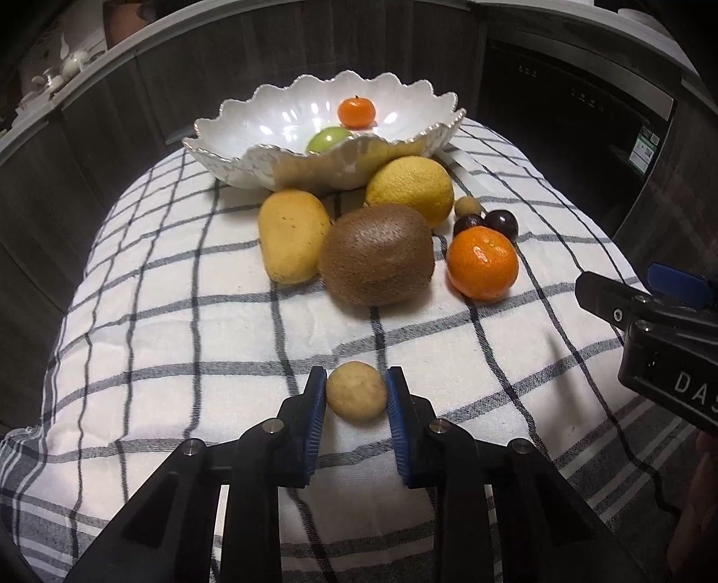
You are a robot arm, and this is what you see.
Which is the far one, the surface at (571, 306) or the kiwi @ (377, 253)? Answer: The surface at (571, 306)
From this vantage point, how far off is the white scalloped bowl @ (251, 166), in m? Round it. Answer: 0.16 meters
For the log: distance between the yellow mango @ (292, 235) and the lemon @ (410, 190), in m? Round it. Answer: 0.08 meters
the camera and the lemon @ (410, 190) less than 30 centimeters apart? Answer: Yes
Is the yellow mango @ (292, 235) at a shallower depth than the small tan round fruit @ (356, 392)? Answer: No
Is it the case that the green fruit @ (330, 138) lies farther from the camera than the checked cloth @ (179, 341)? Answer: Yes
